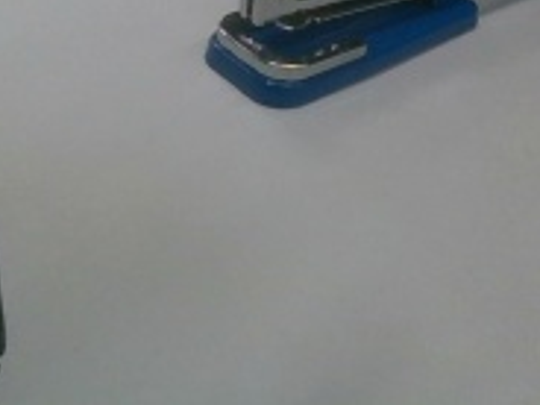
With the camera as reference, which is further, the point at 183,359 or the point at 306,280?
the point at 306,280

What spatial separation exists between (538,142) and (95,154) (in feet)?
0.555

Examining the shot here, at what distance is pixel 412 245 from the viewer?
20.8cm

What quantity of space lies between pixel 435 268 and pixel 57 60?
181 mm

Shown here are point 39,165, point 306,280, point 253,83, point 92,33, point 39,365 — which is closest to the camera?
point 39,365

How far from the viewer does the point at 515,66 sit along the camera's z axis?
0.294 metres

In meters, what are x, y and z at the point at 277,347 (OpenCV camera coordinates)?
(0.002, 0.040, 0.175)

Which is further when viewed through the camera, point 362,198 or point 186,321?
point 362,198

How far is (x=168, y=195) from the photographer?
0.706ft

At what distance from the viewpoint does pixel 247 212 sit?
213 mm

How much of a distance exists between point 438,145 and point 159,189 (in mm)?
108

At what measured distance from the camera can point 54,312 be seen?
0.177 m

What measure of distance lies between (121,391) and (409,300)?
0.284 feet

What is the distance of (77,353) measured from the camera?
0.168m

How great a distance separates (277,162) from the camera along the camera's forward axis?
0.762 ft

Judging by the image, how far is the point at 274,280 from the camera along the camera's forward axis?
7.56 inches

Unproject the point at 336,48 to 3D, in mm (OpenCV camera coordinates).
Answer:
(27, -63, 264)

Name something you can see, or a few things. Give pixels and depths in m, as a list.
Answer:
- stapler (368,13): 0.284 m
